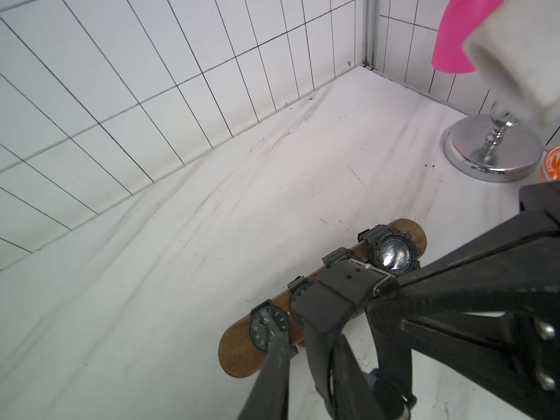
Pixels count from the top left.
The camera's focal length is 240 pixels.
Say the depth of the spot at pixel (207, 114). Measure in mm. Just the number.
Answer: 561
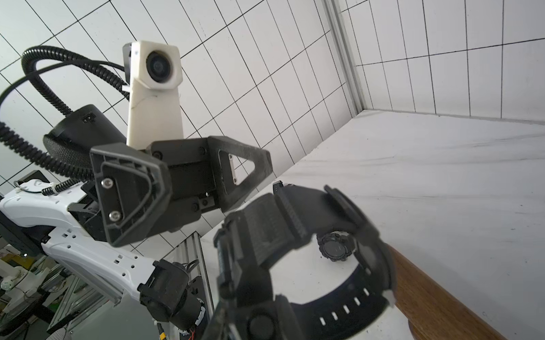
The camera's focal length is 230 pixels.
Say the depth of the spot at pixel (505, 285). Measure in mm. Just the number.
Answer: 310
